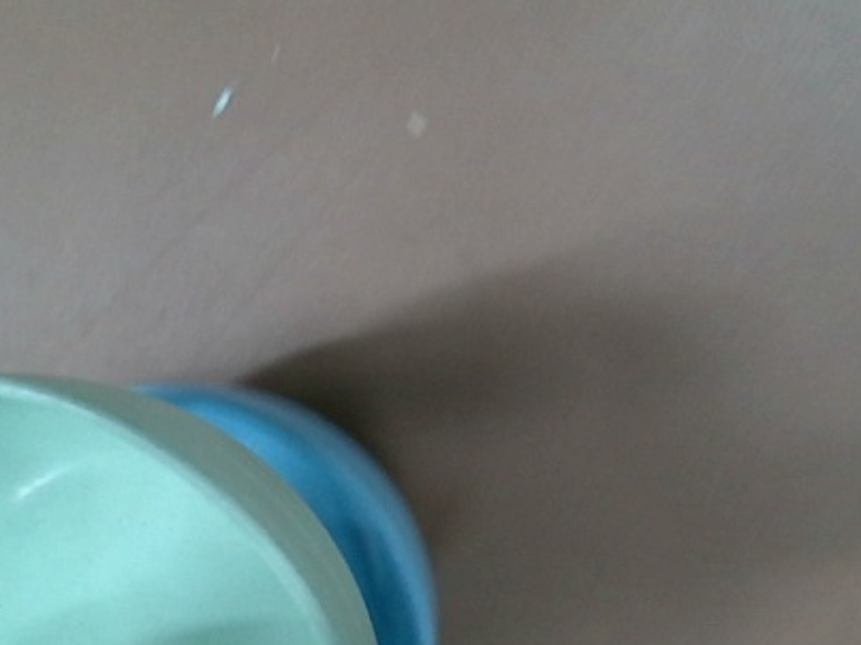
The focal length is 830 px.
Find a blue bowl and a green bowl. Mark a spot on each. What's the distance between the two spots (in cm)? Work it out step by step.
Blue bowl: pixel (345, 500), depth: about 21.6 cm
Green bowl: pixel (24, 605), depth: about 19.2 cm
Offset across the image: about 7.6 cm
Depth offset = 21.6 - 19.2 = 2.4 cm
Straight-line distance = sqrt(offset across the image^2 + depth offset^2) = sqrt(7.6^2 + 2.4^2) = 8.0 cm
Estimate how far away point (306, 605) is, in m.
0.133
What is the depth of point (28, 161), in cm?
24.4
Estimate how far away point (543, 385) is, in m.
0.228
